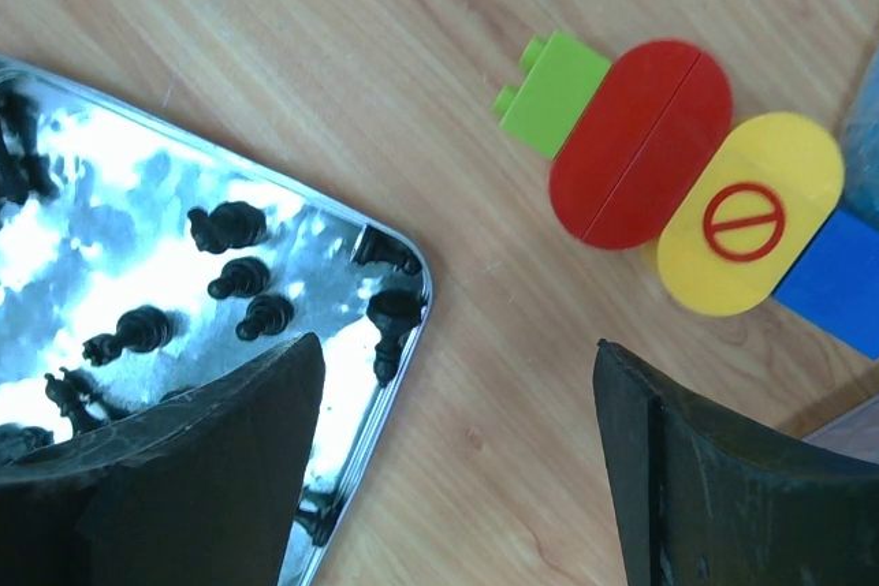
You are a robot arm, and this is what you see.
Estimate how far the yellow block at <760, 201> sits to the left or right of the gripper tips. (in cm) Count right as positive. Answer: 9
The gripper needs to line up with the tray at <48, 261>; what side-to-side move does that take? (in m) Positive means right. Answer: -0.16
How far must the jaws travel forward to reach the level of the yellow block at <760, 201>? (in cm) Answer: 5
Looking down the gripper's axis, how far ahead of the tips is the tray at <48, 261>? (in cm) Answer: 6
